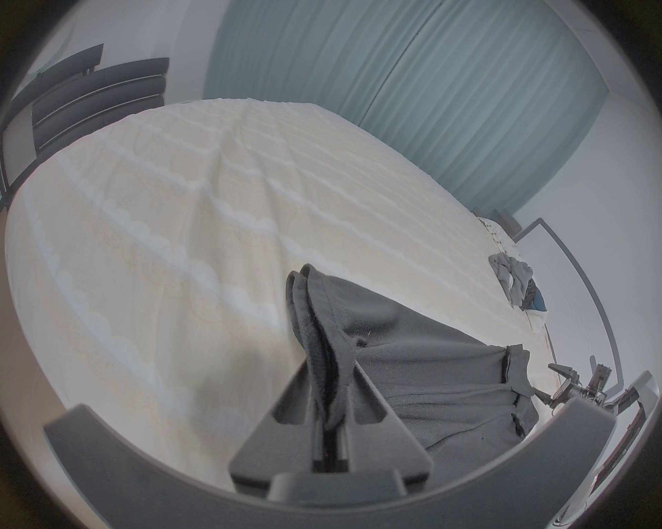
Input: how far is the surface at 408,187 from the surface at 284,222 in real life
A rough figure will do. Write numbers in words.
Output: Nineteen inches.
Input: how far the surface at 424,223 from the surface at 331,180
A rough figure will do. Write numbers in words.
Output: Ten inches.
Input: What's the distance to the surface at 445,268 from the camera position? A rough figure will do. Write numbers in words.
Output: Twelve inches.
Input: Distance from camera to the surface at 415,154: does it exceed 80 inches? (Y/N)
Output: N.
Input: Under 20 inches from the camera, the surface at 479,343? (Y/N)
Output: Y.
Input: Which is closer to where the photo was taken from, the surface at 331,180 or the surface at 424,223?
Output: The surface at 331,180.
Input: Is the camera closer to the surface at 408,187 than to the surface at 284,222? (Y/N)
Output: N.
